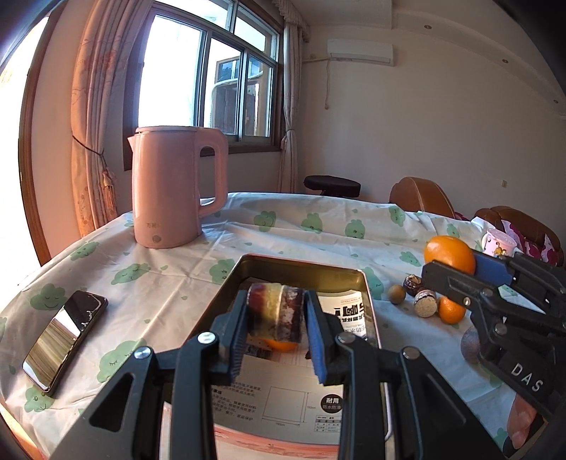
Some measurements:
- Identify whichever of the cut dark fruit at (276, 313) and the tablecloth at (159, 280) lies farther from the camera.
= tablecloth
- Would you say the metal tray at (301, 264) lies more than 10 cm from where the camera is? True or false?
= true
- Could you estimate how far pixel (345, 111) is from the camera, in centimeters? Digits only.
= 210
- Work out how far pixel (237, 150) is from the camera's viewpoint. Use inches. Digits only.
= 64
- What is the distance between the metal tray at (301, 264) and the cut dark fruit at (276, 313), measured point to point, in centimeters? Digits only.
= 16
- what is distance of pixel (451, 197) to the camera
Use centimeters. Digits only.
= 192
